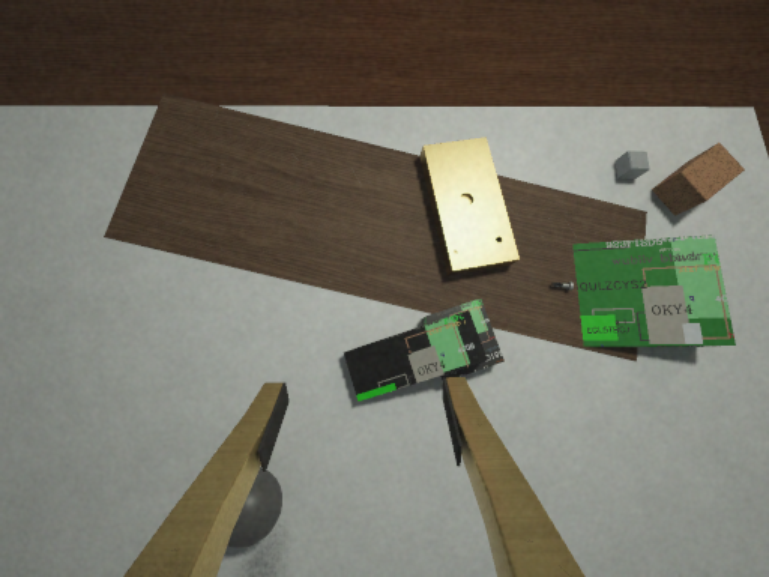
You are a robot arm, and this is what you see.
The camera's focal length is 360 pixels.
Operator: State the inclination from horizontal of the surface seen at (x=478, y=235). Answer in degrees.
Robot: 0
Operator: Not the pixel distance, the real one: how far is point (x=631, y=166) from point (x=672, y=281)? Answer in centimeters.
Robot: 15.5
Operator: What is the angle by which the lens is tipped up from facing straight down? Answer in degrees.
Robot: 12
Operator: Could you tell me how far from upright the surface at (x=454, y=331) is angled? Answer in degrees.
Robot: 75
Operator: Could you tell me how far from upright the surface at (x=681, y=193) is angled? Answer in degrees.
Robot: 0
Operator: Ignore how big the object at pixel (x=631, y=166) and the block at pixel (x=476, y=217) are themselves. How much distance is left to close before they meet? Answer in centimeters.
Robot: 17.8
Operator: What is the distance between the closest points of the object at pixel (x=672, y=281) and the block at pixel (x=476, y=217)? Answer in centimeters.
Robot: 8.3
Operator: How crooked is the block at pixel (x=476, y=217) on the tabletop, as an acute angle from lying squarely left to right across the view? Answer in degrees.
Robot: 79
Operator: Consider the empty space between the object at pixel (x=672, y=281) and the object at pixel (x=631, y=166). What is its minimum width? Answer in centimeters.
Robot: 9.5
